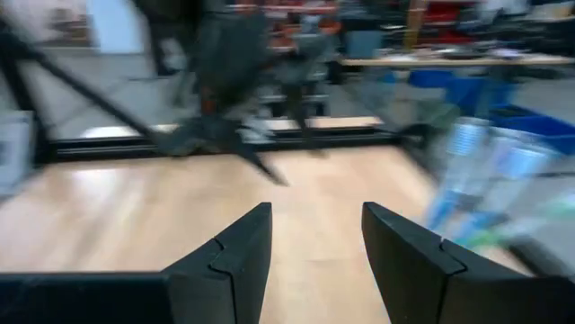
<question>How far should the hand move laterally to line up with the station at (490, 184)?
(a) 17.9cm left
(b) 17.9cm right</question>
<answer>(b) 17.9cm right</answer>
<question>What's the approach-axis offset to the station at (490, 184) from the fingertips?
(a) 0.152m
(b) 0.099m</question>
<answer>(a) 0.152m</answer>
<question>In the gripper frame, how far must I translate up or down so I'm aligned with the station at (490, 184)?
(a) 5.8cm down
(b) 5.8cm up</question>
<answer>(a) 5.8cm down</answer>
